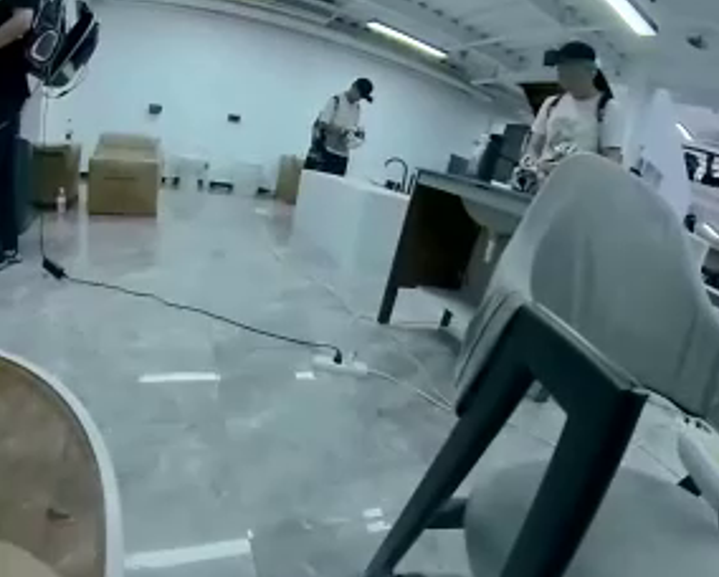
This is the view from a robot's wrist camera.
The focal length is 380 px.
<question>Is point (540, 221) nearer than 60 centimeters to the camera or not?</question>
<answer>yes</answer>
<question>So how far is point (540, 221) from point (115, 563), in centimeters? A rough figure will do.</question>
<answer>Around 46 centimeters.</answer>
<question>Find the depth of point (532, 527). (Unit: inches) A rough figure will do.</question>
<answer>Somewhere near 7 inches.</answer>
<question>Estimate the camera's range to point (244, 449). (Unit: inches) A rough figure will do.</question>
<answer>About 35 inches from the camera.</answer>
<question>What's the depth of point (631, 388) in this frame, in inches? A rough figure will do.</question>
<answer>Point (631, 388) sits about 6 inches away.</answer>
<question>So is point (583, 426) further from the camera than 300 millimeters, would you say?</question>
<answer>no</answer>
